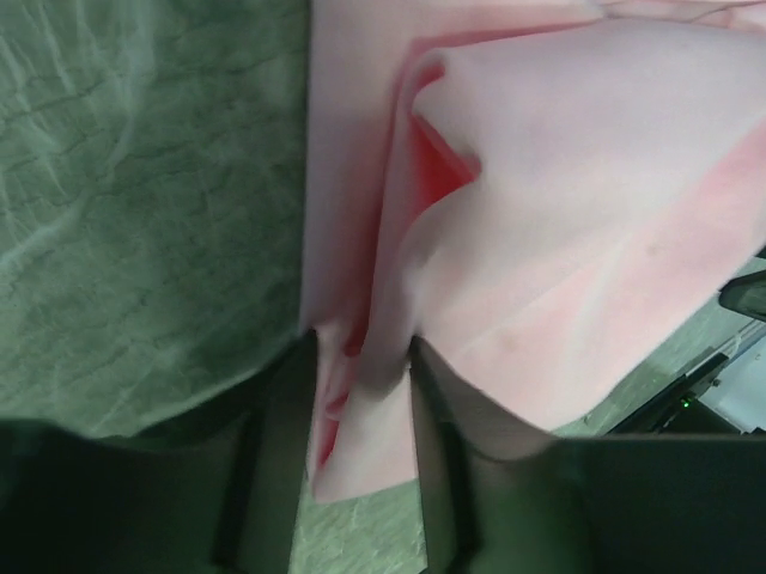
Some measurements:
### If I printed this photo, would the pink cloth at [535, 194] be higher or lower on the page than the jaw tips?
higher

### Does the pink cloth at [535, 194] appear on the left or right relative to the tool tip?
right

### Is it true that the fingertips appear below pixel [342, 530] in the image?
no

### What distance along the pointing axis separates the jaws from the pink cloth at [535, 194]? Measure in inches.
roughly 0.9 inches

